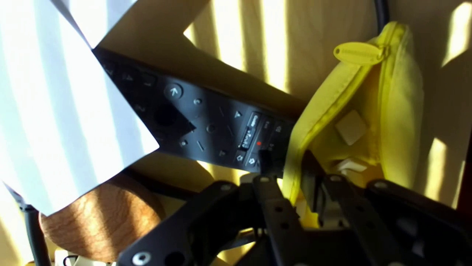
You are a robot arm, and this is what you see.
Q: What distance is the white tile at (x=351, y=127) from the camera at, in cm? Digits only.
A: 17.2
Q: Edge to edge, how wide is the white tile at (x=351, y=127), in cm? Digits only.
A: 1.7
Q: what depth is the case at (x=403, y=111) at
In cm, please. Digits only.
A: 15.6
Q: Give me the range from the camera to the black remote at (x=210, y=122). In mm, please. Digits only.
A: 158
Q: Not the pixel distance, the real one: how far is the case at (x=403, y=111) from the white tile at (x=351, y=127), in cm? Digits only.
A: 2.9
